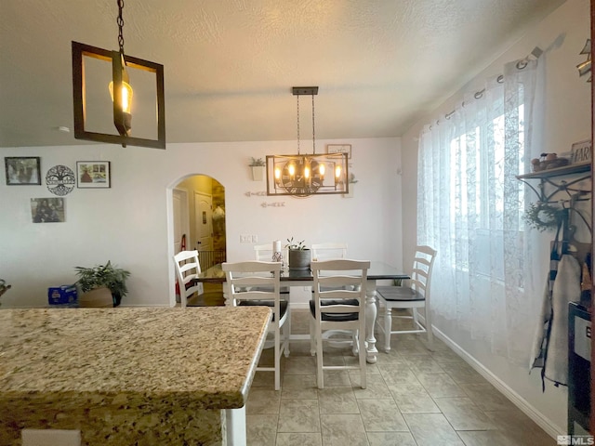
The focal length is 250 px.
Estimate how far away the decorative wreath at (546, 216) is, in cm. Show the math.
Endpoints: (523, 216), (562, 216)
Actual span ≈ 22.8 cm
Apparent span = 562 − 523 = 39 px
Distance = focal length × actual span ÷ apparent span = 250 × 22.8 ÷ 39 = 146.2 cm
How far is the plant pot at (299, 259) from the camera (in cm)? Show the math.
Endpoints: (299, 249), (299, 271)
Actual span ≈ 22.6 cm
Apparent span = 271 − 249 = 22 px
Distance = focal length × actual span ÷ apparent span = 250 × 22.6 ÷ 22 = 256.8 cm
